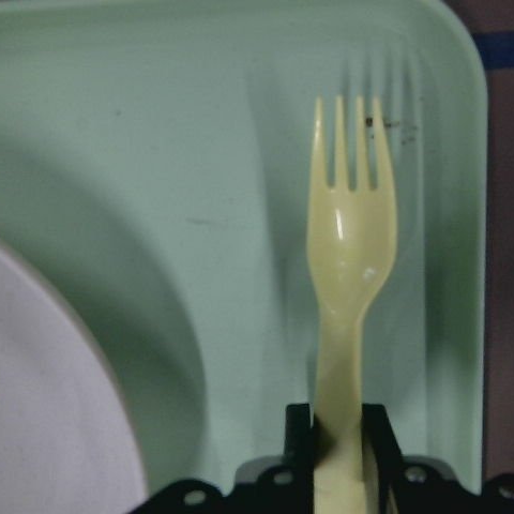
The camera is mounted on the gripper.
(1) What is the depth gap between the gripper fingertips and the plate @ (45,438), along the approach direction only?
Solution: 0.4 inches.
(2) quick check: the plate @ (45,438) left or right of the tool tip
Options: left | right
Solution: left
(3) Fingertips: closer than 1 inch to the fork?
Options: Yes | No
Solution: No
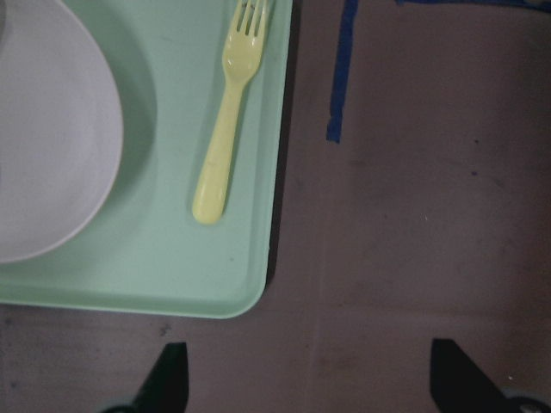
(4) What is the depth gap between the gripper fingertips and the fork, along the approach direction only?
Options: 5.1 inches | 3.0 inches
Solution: 5.1 inches
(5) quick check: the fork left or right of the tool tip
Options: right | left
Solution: left
